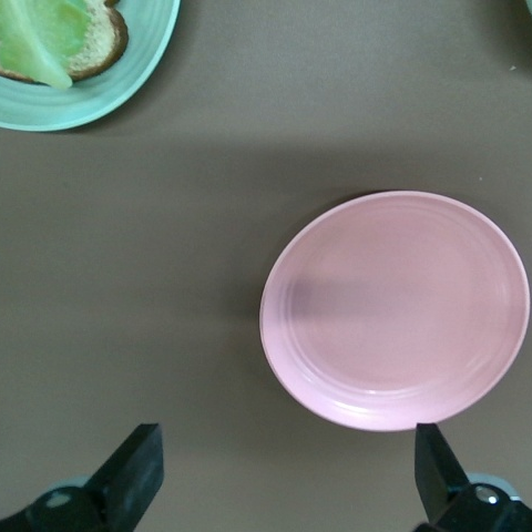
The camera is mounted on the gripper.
how much up/down does the arm need to go, in the gripper frame, to face the blue plate @ (1, 102) straight on
up by 0.158 m
how much up/down does the arm need to go, in the gripper frame, to face the pink plate @ (396, 309) straight on
up by 0.016 m
Compared with the jaws, is the blue plate @ (1, 102) on the left or the right?
left
Relative to where the hand is now, is the pink plate @ (396, 309) left or right?
right
Advance the TCP 0.048 m along its approach direction: would it remain short of the blue plate @ (1, 102)?
yes
